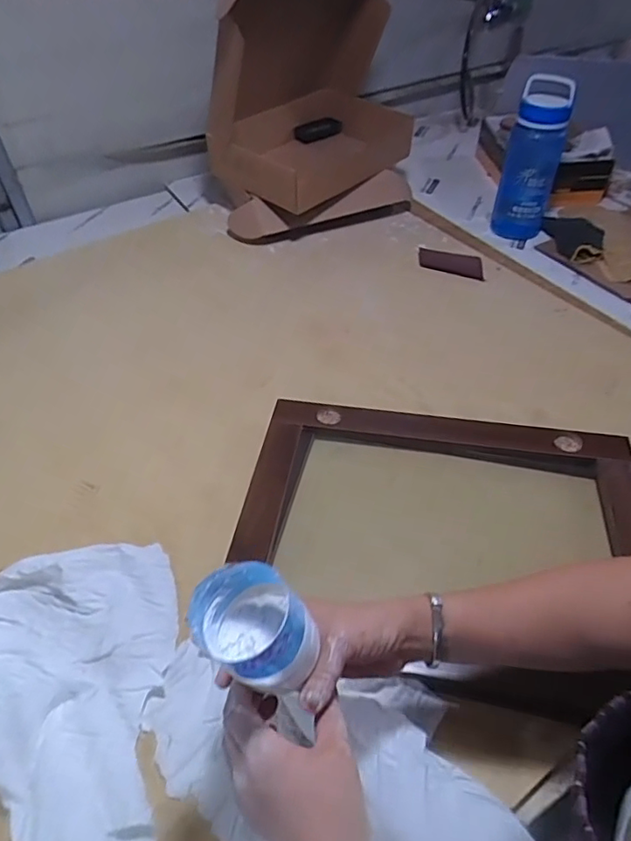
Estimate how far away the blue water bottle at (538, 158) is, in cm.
109.8
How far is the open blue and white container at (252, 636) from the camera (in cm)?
37.0
